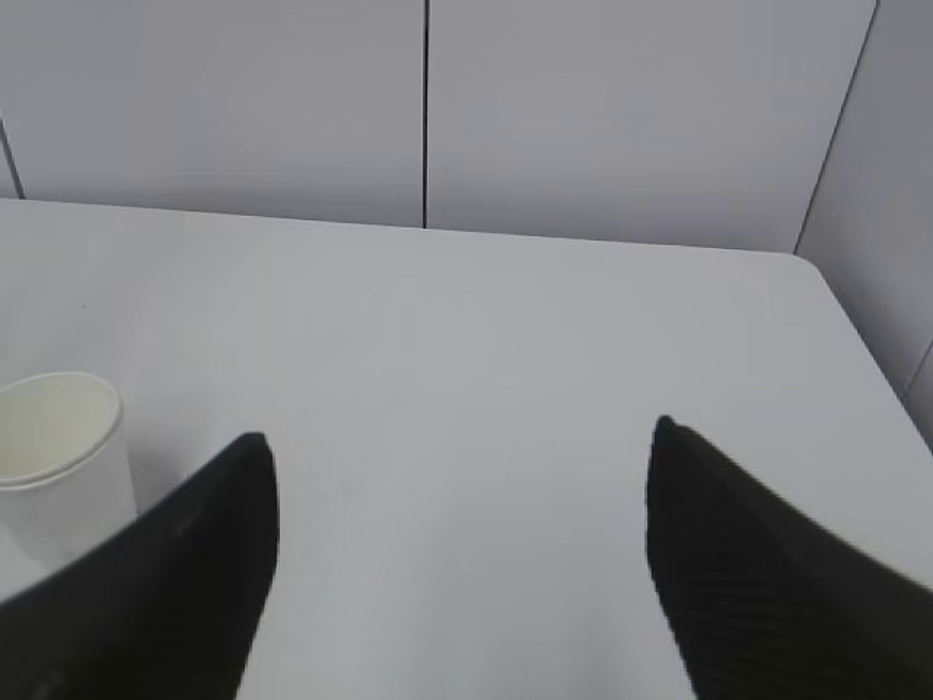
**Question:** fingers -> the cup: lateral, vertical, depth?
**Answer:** left 180mm, down 131mm and forward 178mm

